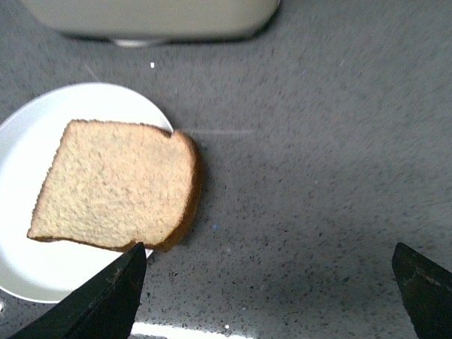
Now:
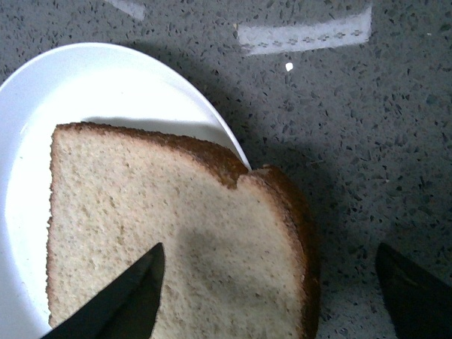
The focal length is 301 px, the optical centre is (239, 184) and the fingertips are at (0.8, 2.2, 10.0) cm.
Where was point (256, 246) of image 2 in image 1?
[176, 159]
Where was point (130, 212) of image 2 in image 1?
[111, 158]
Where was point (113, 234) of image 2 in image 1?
[97, 170]
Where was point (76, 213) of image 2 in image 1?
[71, 164]
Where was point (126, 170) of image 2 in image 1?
[113, 138]
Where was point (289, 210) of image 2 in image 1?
[191, 143]
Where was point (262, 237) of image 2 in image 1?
[179, 155]
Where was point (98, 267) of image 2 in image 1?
[80, 190]
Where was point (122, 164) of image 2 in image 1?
[111, 136]
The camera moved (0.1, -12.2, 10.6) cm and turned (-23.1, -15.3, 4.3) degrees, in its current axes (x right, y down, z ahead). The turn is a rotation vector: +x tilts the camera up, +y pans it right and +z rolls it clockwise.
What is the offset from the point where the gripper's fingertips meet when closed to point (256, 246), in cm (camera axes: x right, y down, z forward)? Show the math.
Match in image 1: (176, 159)
Lens distortion: small
With the camera's turn undone = (176, 159) rotated by (23.1, 15.3, -4.3) degrees = (249, 29)
Shift in y = 29 - 246 = -217 px
Pixels from centre = 29 - 184 = -155 px
Depth = (focal length * move down - pixels from centre * move ahead) / shift = (301 * (-12.2) - (-155) * 10.6) / (-217) = (-3672.2 - (-1643)) / (-217) = -2029.2 / (-217) = 9.4 cm
Right of the camera = (x - centre x) * depth / focal length = (256 - 239) * 9.4 / 301 = 0.5 cm
Down from the camera = (y - centre y) * depth / focal length = (246 - 184) * 9.4 / 301 = 1.9 cm
From the fingertips = (right, down, depth) - fingertips = (0.5, 1.9, 9.4) - (0.8, 2.2, 10.0) = (-0.3, -0.3, -0.6) cm
Between the fingers? yes
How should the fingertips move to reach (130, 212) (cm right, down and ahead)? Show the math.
Match in image 1: (111, 158)
Lens distortion: small
With the camera's turn undone = (111, 158) rotated by (23.1, 15.3, -4.3) degrees = (184, 38)
Shift in y = 38 - 212 = -174 px
Pixels from centre = 38 - 184 = -146 px
Depth = (focal length * move down - pixels from centre * move ahead) / shift = (301 * (-12.2) - (-146) * 10.6) / (-174) = (-3672.2 - (-1547.6)) / (-174) = -2124.6 / (-174) = 12.2 cm
Right of the camera = (x - centre x) * depth / focal length = (130 - 239) * 12.2 / 301 = -4.4 cm
Down from the camera = (y - centre y) * depth / focal length = (212 - 184) * 12.2 / 301 = 1.1 cm
From the fingertips = (right, down, depth) - fingertips = (-4.4, 1.1, 12.2) - (0.8, 2.2, 10.0) = (-5.2, -1.1, 2.2) cm
Between the fingers? no
